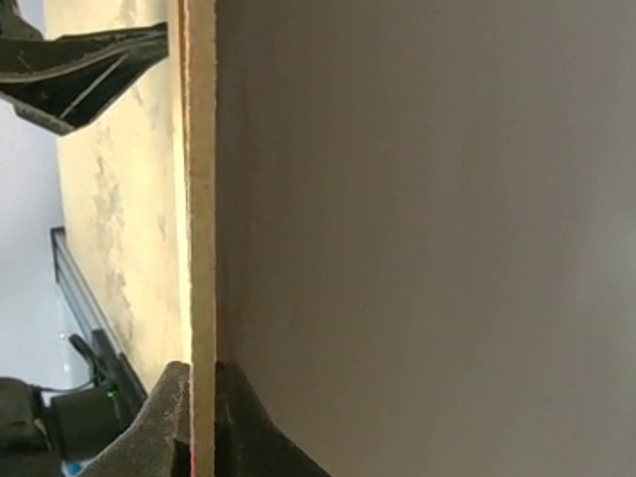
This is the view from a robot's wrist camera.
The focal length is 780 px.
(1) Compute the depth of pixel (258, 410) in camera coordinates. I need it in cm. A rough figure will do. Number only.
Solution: 11
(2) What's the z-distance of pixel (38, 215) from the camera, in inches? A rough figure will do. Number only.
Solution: 34
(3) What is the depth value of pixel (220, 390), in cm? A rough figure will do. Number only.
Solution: 12
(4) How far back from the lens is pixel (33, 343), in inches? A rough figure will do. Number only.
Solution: 36
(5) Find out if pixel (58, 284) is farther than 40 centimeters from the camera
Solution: Yep.
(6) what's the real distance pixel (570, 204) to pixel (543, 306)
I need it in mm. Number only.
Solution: 29
